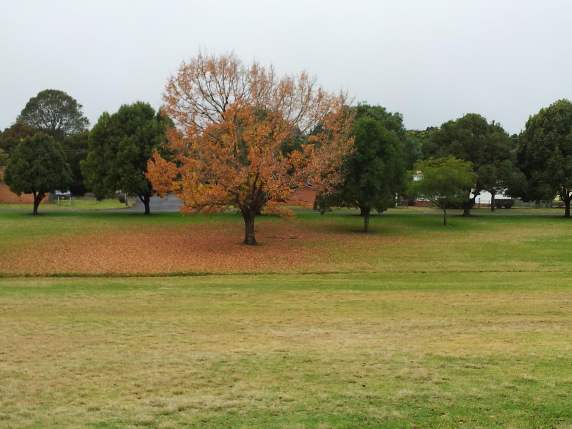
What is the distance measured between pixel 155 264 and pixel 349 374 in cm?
1716

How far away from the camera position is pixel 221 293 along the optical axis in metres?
15.5

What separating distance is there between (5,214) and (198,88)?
26104mm

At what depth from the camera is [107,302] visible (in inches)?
536

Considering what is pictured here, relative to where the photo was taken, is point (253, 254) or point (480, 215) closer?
point (253, 254)

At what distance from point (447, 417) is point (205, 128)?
84.8ft

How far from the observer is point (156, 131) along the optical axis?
46.9m

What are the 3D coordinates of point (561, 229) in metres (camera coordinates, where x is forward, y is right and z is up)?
(41.17, 20.98, -1.15)

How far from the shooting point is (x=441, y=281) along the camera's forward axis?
18988 millimetres

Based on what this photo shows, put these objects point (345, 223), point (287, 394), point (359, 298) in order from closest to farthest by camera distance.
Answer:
point (287, 394), point (359, 298), point (345, 223)

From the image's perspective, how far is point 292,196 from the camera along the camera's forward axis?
94.2 feet

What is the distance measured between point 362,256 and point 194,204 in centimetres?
927

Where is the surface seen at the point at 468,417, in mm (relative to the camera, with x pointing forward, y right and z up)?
(5583, 1903, -2112)

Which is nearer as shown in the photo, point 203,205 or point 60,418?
point 60,418

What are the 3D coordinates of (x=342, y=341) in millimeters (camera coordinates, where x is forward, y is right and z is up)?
(9194, 974, -2202)

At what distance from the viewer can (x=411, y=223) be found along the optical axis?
4569 cm

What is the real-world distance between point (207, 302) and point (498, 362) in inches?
314

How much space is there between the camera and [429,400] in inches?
237

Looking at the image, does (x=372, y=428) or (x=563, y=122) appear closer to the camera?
(x=372, y=428)

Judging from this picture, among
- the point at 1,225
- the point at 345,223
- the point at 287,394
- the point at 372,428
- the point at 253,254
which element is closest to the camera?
the point at 372,428

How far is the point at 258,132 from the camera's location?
2702 cm

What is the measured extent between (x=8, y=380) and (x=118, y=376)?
140cm

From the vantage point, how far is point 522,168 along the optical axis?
55415 millimetres
